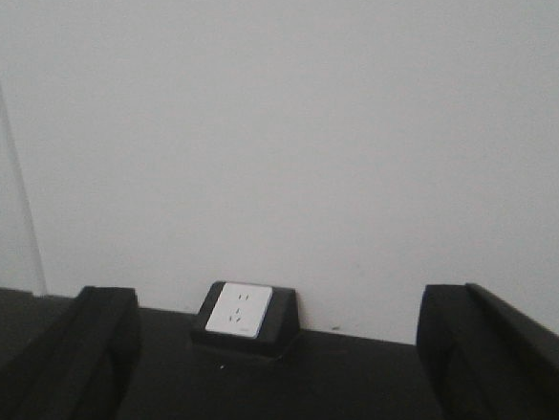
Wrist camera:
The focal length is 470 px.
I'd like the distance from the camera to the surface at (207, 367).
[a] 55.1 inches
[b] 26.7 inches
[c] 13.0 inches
[b]

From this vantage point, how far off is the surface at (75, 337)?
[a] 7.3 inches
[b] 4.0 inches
[b]

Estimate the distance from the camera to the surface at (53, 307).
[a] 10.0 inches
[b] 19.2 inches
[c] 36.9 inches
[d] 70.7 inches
[c]

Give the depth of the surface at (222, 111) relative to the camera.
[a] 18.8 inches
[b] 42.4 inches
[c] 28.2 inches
[c]

